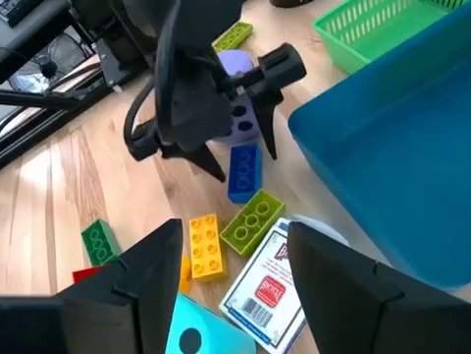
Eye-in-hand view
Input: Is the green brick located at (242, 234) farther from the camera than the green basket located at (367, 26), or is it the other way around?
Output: The green basket.
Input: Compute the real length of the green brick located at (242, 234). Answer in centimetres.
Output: 6 centimetres.
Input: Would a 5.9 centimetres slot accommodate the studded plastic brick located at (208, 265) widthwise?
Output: Yes.
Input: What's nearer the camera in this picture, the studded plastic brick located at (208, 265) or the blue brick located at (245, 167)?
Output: The studded plastic brick.
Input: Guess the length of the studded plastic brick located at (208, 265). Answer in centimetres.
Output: 7 centimetres.
